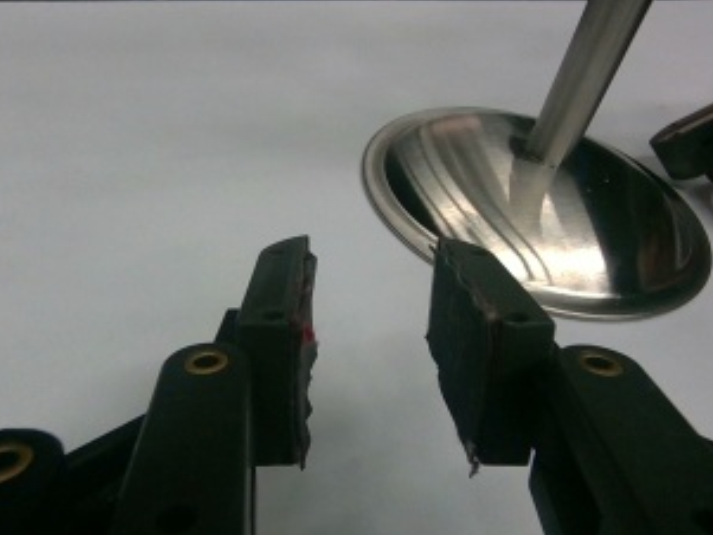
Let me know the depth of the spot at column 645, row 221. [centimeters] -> 21.7cm.
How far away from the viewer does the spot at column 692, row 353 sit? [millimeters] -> 176mm.
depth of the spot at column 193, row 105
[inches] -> 9.7in.
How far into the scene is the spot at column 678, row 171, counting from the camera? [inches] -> 9.7in.
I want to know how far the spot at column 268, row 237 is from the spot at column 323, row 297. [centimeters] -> 3.4cm.
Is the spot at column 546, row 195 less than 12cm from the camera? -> No.
